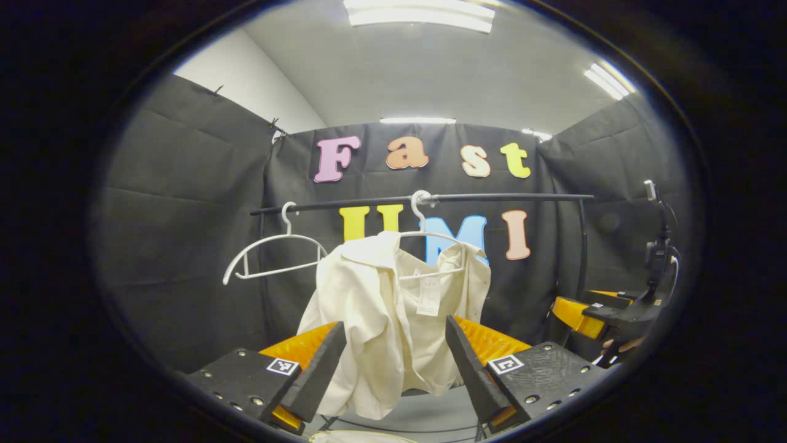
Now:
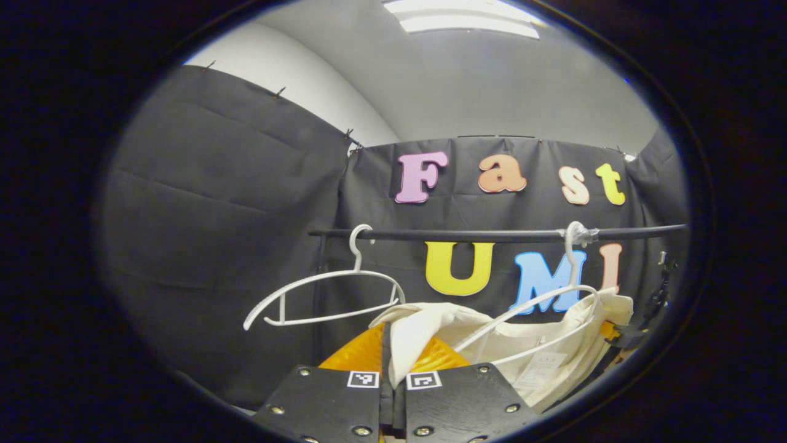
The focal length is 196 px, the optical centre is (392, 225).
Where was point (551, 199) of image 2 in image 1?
[452, 173]
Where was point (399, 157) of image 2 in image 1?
[318, 142]
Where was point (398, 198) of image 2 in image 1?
[317, 178]
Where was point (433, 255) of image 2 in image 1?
[349, 225]
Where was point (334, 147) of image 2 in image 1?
[260, 137]
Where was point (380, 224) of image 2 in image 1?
[302, 202]
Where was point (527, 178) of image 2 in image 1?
[430, 156]
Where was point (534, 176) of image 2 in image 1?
[437, 154]
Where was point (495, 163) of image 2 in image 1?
[402, 144]
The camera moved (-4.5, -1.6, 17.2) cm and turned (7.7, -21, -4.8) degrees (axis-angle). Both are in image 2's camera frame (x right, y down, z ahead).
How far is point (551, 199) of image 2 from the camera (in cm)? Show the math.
In image 1: (452, 173)
Lens distortion: too large to triangulate
Depth by eye ≈ 71.6 cm
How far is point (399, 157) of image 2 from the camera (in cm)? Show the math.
In image 1: (318, 142)
Lens distortion: too large to triangulate
Depth by eye ≈ 111.3 cm
